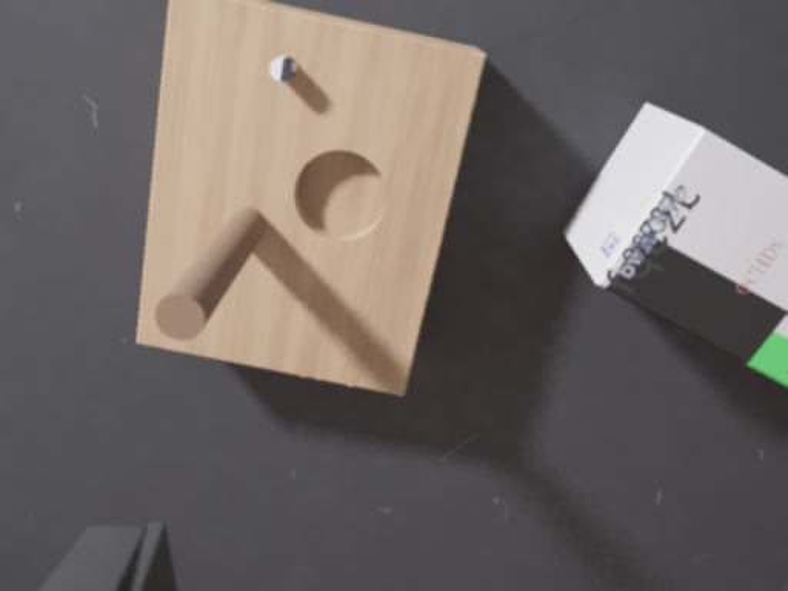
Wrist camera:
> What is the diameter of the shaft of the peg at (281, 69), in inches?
0.2 inches.
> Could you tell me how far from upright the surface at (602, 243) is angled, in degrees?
0°.
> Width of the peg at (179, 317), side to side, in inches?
0.4 inches.
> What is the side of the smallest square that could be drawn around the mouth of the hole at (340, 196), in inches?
0.9 inches.
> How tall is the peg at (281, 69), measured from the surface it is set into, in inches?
0.3 inches.
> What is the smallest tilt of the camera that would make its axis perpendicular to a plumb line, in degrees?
69°.
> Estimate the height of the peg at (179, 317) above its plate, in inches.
2.5 inches.
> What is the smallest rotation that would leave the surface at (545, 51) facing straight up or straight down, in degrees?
0°.
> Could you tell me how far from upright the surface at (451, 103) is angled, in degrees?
90°.
